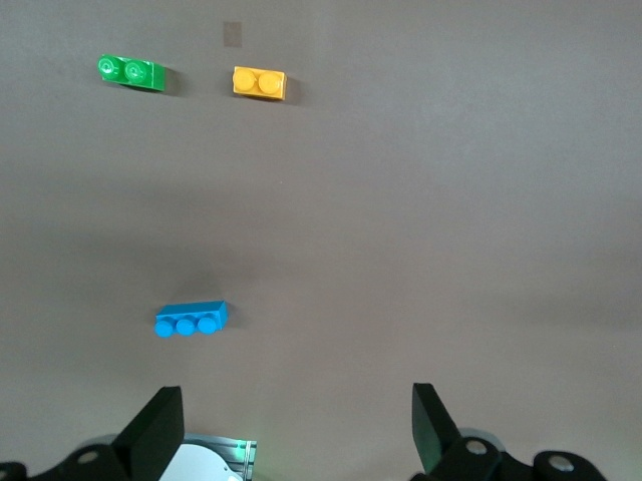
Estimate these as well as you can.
The axial distance from the jaws to the blue brick located at (206, 318) is 39.9 cm.
To be in line with the blue brick located at (206, 318), the fingertips should slide 16.3 cm to the left.
